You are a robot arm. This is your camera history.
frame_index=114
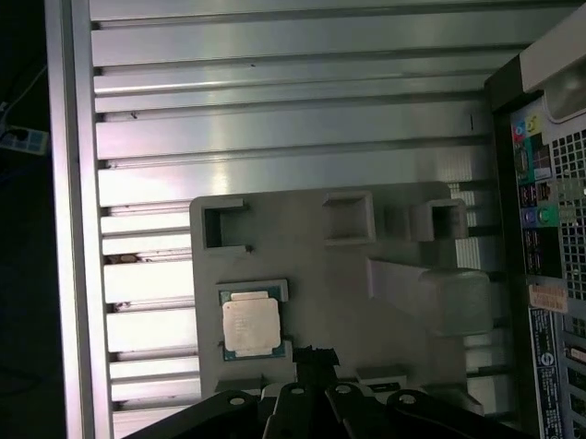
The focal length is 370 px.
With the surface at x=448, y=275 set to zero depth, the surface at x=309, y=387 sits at -5 cm.
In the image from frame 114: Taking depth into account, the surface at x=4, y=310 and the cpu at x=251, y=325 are 115 cm apart.
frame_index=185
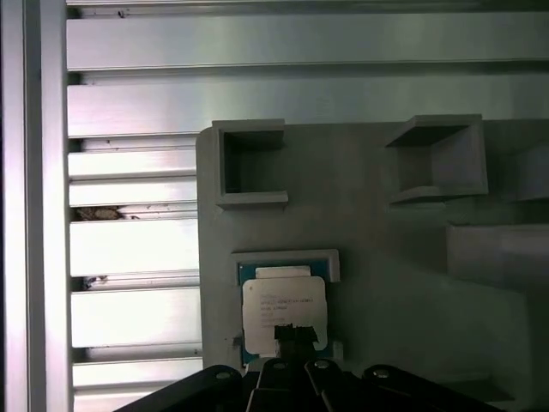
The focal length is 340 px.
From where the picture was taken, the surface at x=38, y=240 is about 19 cm away.
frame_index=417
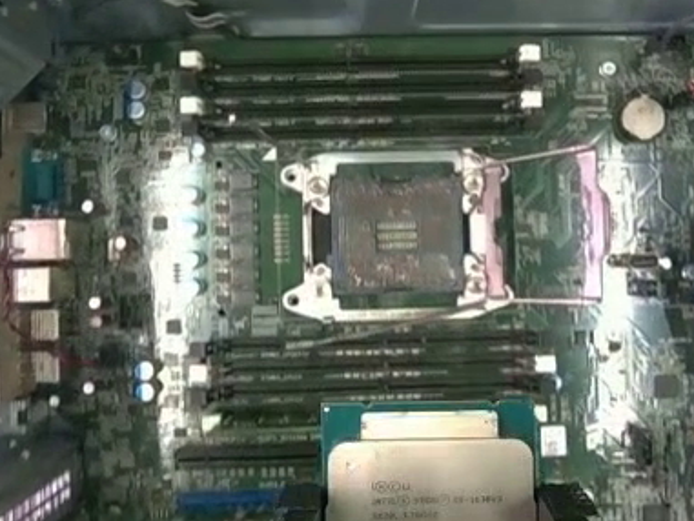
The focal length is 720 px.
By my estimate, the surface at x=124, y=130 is 33 cm from the camera.
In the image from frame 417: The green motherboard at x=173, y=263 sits 33 cm from the camera.
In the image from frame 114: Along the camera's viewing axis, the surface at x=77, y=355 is 29 cm out.
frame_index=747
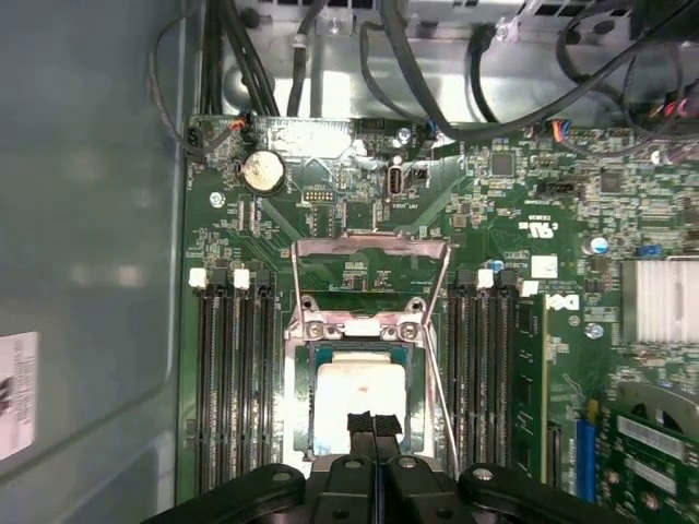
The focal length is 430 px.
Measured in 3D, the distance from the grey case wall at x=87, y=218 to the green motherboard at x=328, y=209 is 11 cm.
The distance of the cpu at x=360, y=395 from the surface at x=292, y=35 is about 20 cm.
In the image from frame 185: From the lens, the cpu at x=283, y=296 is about 17 cm away.
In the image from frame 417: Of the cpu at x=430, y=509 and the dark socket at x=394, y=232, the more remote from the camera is the dark socket.
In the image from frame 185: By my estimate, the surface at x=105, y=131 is 19 cm from the camera.
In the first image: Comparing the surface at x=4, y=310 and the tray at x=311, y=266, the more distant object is the surface at x=4, y=310.
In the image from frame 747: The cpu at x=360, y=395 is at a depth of 21 cm.
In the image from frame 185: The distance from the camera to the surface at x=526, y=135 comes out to 20 cm.
